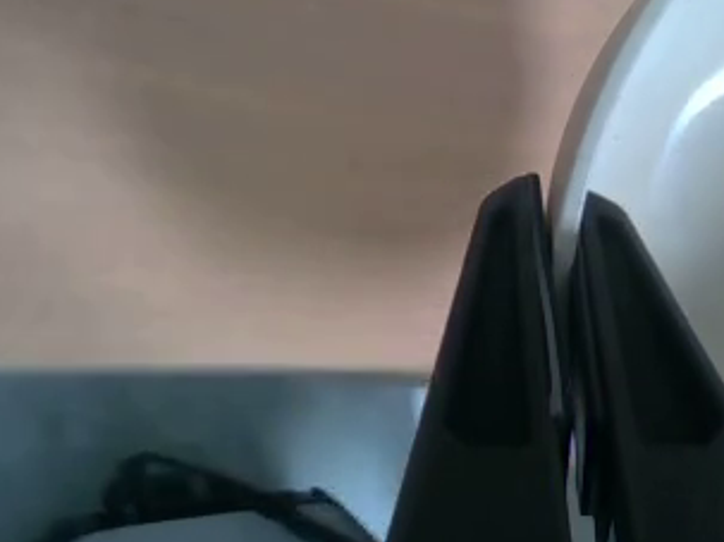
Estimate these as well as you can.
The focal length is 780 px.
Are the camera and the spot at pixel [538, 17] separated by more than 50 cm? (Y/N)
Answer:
N
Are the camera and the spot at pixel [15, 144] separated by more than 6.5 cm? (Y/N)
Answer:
Y
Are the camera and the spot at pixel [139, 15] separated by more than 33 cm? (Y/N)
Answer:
N
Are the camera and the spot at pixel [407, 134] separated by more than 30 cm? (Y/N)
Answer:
N
